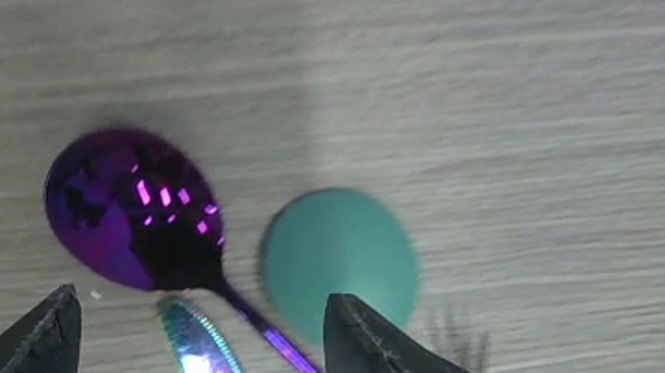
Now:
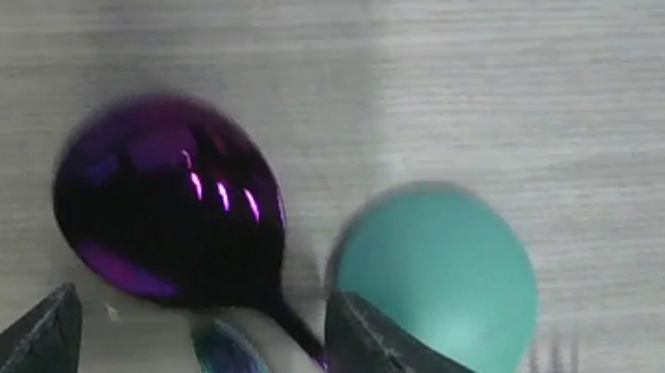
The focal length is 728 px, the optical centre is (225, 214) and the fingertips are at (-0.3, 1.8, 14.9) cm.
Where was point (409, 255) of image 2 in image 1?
[320, 245]
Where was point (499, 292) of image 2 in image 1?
[391, 272]
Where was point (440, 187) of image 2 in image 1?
[342, 191]
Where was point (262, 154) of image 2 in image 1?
[201, 172]
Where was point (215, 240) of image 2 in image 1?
[171, 238]
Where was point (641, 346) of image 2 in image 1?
[519, 310]
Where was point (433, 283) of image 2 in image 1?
[340, 266]
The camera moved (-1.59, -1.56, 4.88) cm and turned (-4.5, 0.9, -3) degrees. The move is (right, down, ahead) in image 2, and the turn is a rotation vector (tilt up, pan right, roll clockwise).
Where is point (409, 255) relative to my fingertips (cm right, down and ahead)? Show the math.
Same point in image 1: (320, 245)
Lens distortion: small
Without the rotation = (320, 245) rotated by (4.5, -0.9, 3) degrees = (308, 192)
Parallax in x = 308 - 409 = -101 px
Pixels from centre = 308 - 225 = 83 px
Depth = (focal length * move right - pixels from centre * move ahead) / parallax = (728 * (-1.59) - 83 * 4.88) / (-101) = (-1157.52 - 405.04) / (-101) = -1562.56 / (-101) = 15.5 cm
Right of the camera = (x - centre x) * depth / focal length = (409 - 225) * 15.5 / 728 = 3.9 cm
Down from the camera = (y - centre y) * depth / focal length = (255 - 214) * 15.5 / 728 = 0.9 cm
Offset = (right, down, depth) - fingertips = (3.9, 0.9, 15.5) - (-0.3, 1.8, 14.9) = (4.2, -0.9, 0.6) cm
Would the fingertips close on that exact spot? maybe
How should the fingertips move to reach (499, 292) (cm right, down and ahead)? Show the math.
Same point in image 1: (391, 272)
Lens distortion: small
Without the rotation = (391, 272) rotated by (4.5, -0.9, 3) degrees = (377, 223)
Parallax in x = 377 - 499 = -122 px
Pixels from centre = 377 - 225 = 152 px
Depth = (focal length * move right - pixels from centre * move ahead) / parallax = (728 * (-1.59) - 152 * 4.88) / (-122) = (-1157.52 - 741.76) / (-122) = -1899.28 / (-122) = 15.6 cm
Right of the camera = (x - centre x) * depth / focal length = (499 - 225) * 15.6 / 728 = 5.9 cm
Down from the camera = (y - centre y) * depth / focal length = (292 - 214) * 15.6 / 728 = 1.7 cm
Offset = (right, down, depth) - fingertips = (5.9, 1.7, 15.6) - (-0.3, 1.8, 14.9) = (6.2, -0.1, 0.7) cm
Would the fingertips close on that exact spot? no
